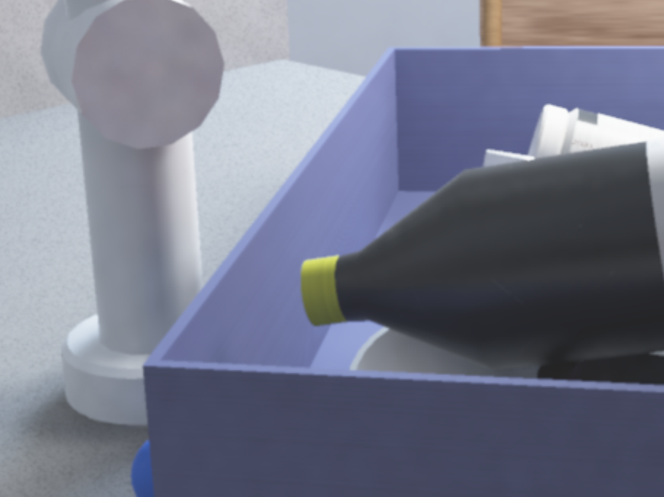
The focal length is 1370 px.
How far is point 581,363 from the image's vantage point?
60.1 centimetres

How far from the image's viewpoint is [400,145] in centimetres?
109.4

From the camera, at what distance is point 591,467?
0.499 metres

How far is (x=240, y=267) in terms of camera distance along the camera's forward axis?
63.6cm

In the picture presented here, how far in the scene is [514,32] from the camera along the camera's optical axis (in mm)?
2091

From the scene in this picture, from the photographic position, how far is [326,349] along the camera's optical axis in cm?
81.8

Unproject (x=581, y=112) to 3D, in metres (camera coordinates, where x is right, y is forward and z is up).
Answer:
(0.154, 0.845, 0.084)

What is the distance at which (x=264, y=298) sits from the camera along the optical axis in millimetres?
684

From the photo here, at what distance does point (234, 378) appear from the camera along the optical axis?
516 mm

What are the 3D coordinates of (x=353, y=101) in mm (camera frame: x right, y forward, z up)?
(15, 910, 98)

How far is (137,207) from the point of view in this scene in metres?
0.713

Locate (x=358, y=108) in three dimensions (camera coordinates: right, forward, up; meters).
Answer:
(0.018, 0.922, 0.095)

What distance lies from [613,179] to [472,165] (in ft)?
1.782
